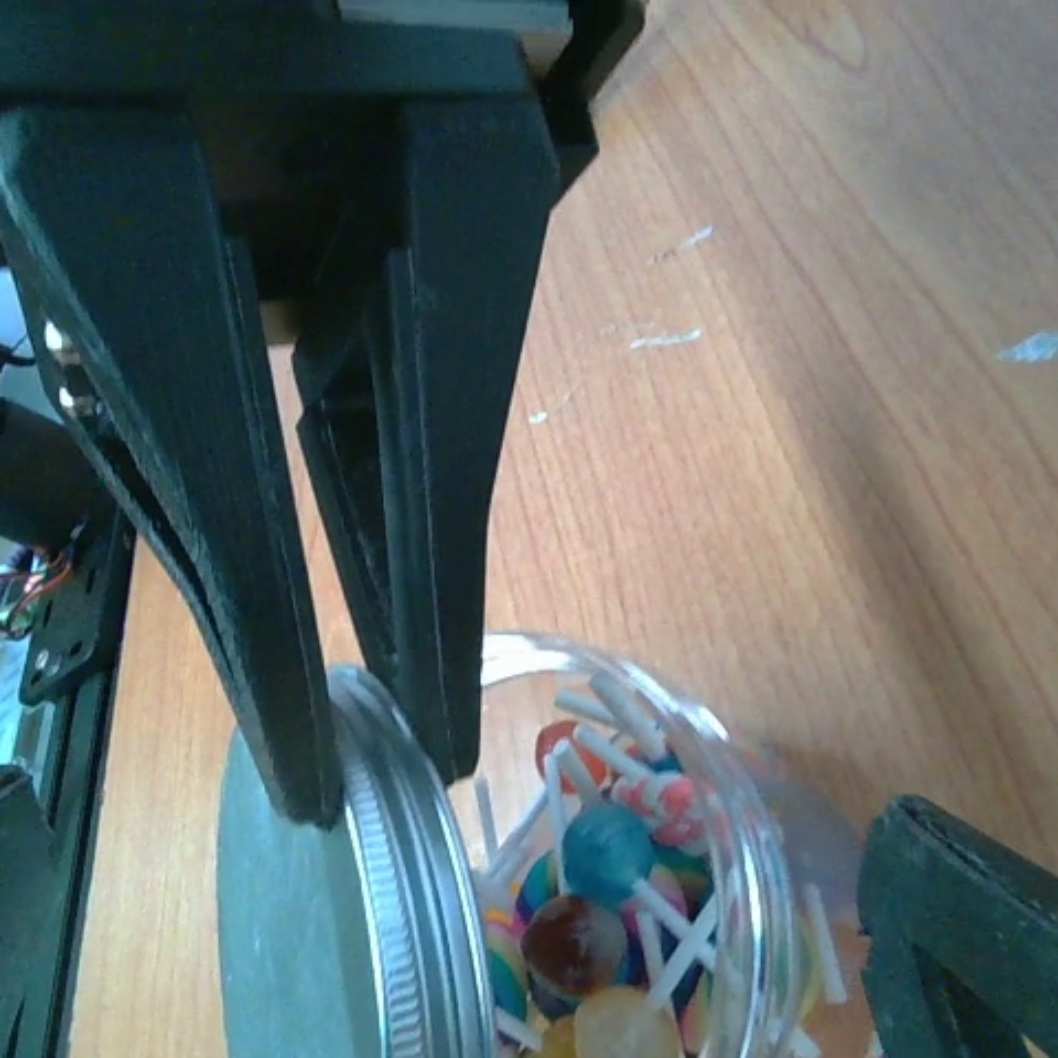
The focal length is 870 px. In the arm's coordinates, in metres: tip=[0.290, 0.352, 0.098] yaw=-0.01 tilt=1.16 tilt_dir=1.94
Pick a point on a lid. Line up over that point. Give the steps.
Lid: at (353, 957)
Spot straight below the gripper: (460, 833)
Gap right in the picture ≈ -0.011 m
Gap up in the picture ≈ -0.012 m
Picture right, in the arm's axes = (cos(yaw), sin(yaw)) = (cos(-0.01), sin(-0.01)) = (1.000, -0.010)
Picture up, in the arm's axes = (-sin(yaw), cos(yaw)) = (0.010, 1.000)
Move = gap right × picture right + gap up × picture up = -0.011 × (1.000, -0.010) + (-0.012) × (0.010, 1.000) = (-0.011, -0.012) m
New position = tip + move = (0.290, 0.352) + (-0.011, -0.012) = (0.279, 0.340) m
Length of the move = √((-0.011)² + (-0.012)²) = 0.016 m
Already lined up (within 0.02 m)? 0.016 < 0.02, so yes
